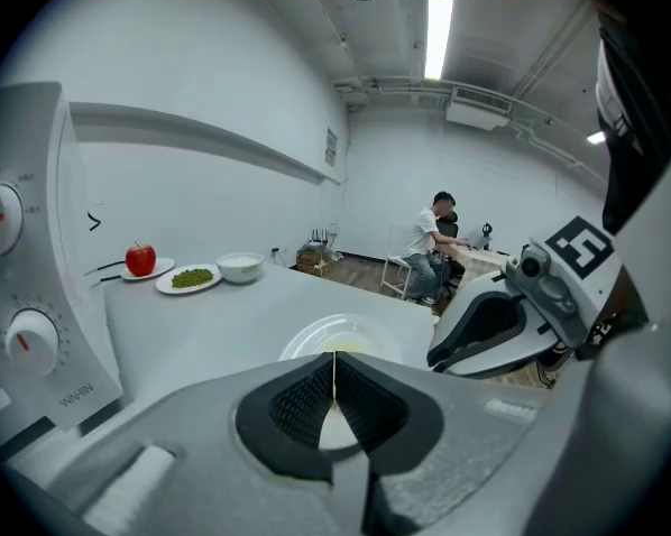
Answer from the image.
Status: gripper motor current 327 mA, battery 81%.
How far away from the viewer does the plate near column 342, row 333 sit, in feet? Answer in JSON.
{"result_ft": 0.7}
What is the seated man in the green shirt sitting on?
His shirt is white, not green, and he is sitting on a white-framed seat.
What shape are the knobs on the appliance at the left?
Round
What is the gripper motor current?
The gripper motor current is 327 mA.
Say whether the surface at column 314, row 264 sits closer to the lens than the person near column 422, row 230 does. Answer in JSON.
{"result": false}
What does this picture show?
A gripper with dark jaws is over a white table with plates, a bowl, an apple and a white appliance, while a man sits at another table in the background.
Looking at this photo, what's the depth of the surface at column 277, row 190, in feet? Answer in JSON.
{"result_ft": 5.8}
